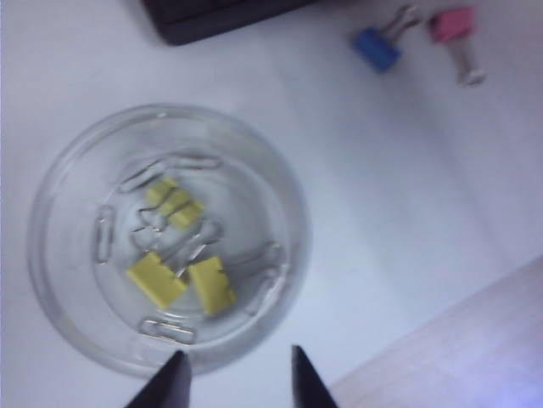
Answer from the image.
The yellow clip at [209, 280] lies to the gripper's left.
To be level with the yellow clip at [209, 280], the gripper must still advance 0.08 meters.
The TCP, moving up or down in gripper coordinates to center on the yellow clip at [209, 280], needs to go 0.05 meters down.
